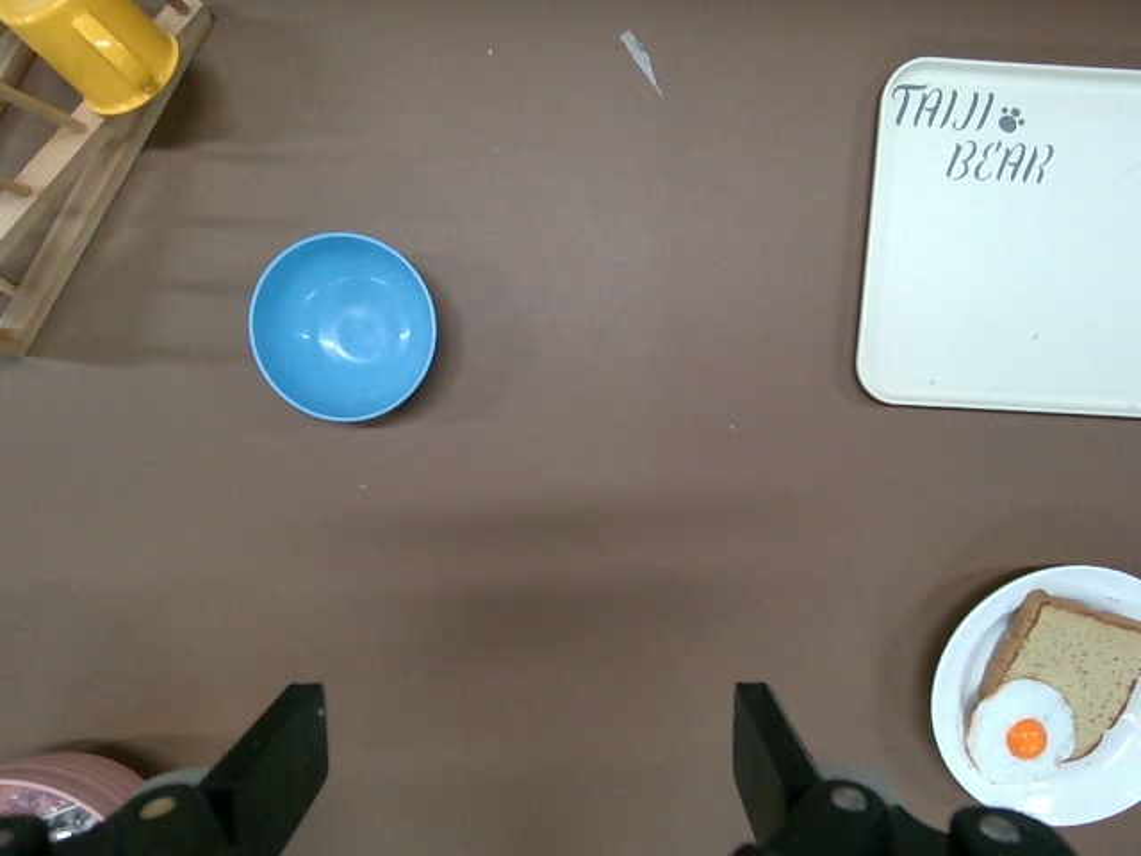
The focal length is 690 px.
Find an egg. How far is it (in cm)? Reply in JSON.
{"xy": [1020, 732], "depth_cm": 54.9}
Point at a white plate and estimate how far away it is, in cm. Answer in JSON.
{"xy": [1004, 263], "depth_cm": 54.6}
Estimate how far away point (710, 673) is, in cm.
57.4
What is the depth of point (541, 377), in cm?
55.1
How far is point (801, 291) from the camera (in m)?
0.548
